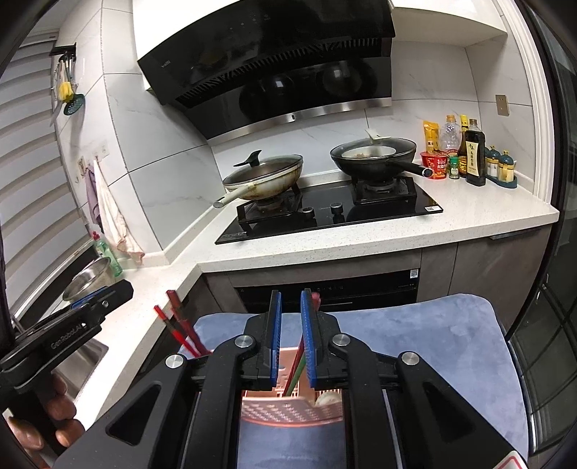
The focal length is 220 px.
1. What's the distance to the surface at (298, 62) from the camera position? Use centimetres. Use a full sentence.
From the viewpoint of this photo, the surface at (298, 62) is 66.1 cm away.
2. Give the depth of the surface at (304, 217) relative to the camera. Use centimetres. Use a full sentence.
The range from the camera to the surface at (304, 217) is 71.3 cm.
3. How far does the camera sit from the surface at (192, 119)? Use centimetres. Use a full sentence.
The distance from the camera to the surface at (192, 119) is 88.1 cm.
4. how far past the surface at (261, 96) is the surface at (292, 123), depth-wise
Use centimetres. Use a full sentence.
The surface at (292, 123) is farther from the camera than the surface at (261, 96) by 16.4 cm.
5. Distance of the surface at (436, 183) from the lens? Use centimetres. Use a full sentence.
Relative to the camera, the surface at (436, 183) sits at a depth of 75.6 cm.
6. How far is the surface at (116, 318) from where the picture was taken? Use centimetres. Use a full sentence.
From the viewpoint of this photo, the surface at (116, 318) is 49.9 cm away.
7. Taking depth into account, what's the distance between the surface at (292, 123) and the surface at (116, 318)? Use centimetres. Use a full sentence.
In the real scene, the surface at (292, 123) and the surface at (116, 318) are separated by 105.7 cm, point to point.
